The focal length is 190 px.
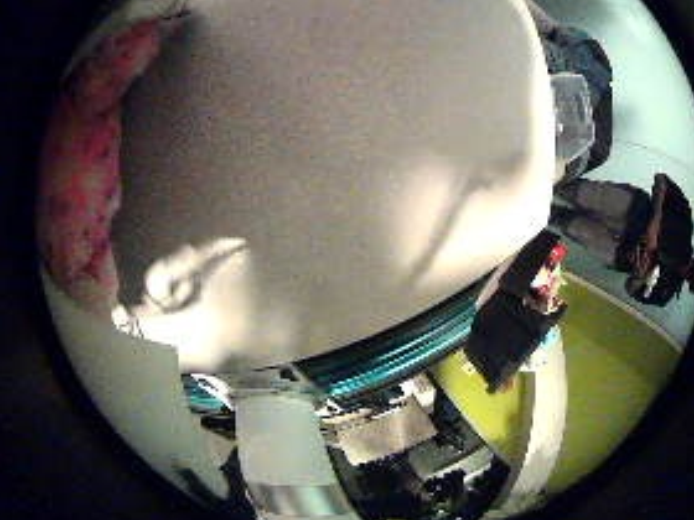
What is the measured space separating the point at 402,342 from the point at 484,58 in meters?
0.281

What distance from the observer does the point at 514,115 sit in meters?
0.069

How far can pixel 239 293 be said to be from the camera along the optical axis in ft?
0.286

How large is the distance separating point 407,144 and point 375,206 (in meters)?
0.032

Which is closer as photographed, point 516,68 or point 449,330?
point 516,68

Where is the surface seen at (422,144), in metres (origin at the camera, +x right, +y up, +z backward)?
(0.035, 0.052, -0.070)

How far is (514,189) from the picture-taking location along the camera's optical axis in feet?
0.327

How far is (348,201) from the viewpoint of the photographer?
0.252ft

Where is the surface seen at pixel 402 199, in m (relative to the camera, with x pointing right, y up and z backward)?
(0.026, 0.028, -0.082)

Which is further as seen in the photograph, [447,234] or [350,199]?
[447,234]

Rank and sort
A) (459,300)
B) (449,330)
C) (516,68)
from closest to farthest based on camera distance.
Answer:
1. (516,68)
2. (459,300)
3. (449,330)

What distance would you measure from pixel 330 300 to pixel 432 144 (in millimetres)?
96

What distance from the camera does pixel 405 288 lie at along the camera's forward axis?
0.112 m

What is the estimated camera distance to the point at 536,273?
1.788 ft

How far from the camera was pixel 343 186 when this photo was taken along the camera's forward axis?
0.240ft

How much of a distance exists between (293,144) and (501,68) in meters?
0.145

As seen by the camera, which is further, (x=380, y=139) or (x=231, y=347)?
(x=231, y=347)

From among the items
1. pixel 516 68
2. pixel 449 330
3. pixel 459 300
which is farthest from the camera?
pixel 449 330

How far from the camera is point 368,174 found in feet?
0.238

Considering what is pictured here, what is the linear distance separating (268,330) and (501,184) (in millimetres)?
175

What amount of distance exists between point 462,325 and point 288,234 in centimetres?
28.1

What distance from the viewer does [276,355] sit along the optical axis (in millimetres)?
115

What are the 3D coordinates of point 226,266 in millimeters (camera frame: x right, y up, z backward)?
(-54, -5, -79)
